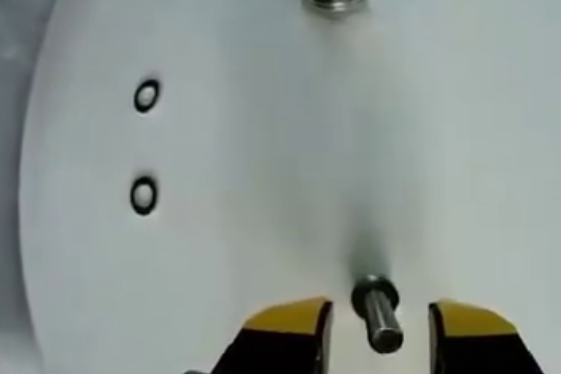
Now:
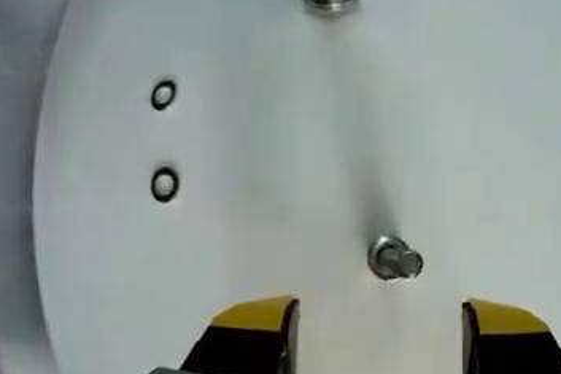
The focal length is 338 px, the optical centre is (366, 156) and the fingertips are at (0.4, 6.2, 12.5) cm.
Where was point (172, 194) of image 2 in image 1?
[152, 206]
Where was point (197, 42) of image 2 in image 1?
[186, 37]
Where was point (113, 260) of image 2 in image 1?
[94, 268]
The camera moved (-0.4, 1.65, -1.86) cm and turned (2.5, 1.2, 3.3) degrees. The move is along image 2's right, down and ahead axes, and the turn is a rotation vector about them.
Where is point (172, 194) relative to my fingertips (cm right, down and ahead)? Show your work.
In image 1: (152, 206)
Lens distortion: too large to triangulate
Estimated depth ≈ 15.3 cm
Right of the camera ≈ -10.0 cm
Down from the camera ≈ 1.9 cm
Offset = (right, down, depth) - fingertips = (-10.0, 1.9, 15.3) - (0.4, 6.2, 12.5) = (-10.4, -4.3, 2.8) cm
Would the fingertips close on that exact spot? no
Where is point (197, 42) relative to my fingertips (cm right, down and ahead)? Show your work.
In image 1: (186, 37)
Lens distortion: too large to triangulate
Estimated depth ≈ 17.7 cm
Right of the camera ≈ -10.2 cm
Down from the camera ≈ -6.9 cm
Offset = (right, down, depth) - fingertips = (-10.2, -6.9, 17.7) - (0.4, 6.2, 12.5) = (-10.6, -13.1, 5.2) cm
Would the fingertips close on that exact spot? no
